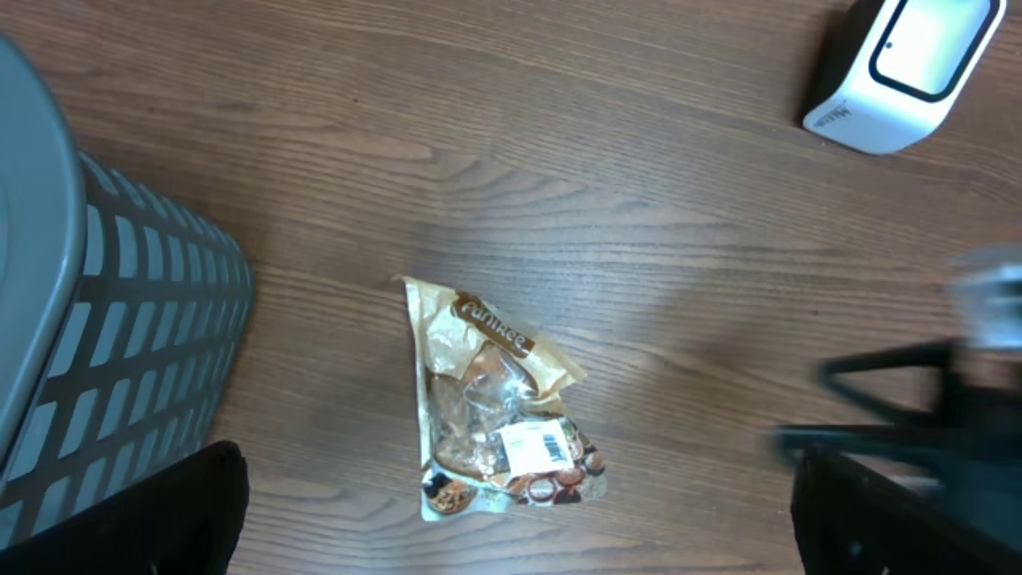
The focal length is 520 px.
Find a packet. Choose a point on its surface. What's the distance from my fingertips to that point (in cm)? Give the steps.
Where the fingertips would meet: pixel (508, 472), depth ≈ 9.5 cm
Packet: pixel (508, 456), depth ≈ 42.6 cm
Forward = object depth - fingertip depth = 42.6 - 9.5 = 33.1 cm
Right of the fingertips ≈ -0.4 cm
Down from the fingertips ≈ 10.3 cm
Total distance = √(forward² + right² + down²) = √(33.1² + (-0.4)² + 10.3²) = 34.7 cm
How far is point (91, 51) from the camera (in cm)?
40.2
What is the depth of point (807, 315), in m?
0.455
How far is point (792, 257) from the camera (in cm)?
45.5
